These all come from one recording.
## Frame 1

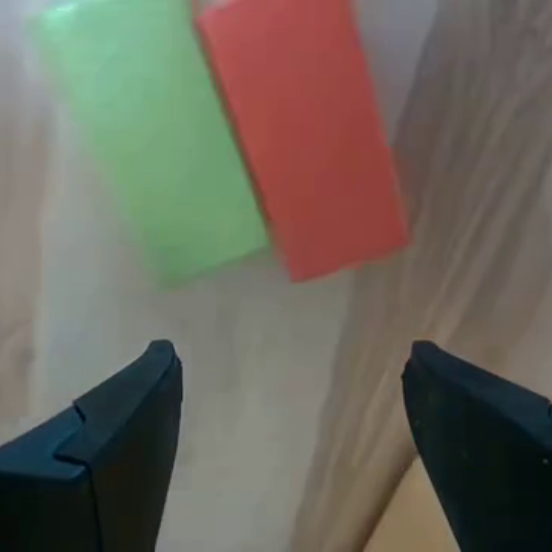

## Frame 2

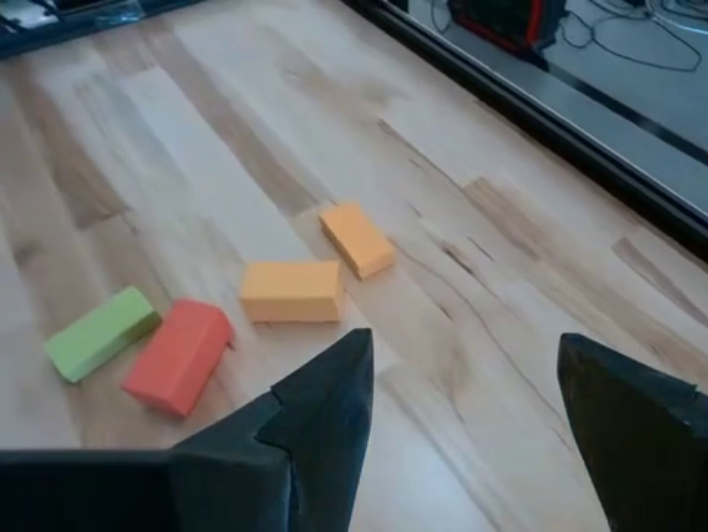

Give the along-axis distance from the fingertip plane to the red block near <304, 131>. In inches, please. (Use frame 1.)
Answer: Measured along the approach axis, the fingertips are short of the red block near <304, 131> by 0.4 inches.
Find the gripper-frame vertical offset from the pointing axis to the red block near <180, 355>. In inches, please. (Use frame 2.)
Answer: Looking through the wrist camera, the vertical separation between the gripper's forward line and the red block near <180, 355> is 3.4 inches down.
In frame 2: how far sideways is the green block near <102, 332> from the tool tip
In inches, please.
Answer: The left/right gap between the gripper fingers and the green block near <102, 332> measures 8.4 inches left.
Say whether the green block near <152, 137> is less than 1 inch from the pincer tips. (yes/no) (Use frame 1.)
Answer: No
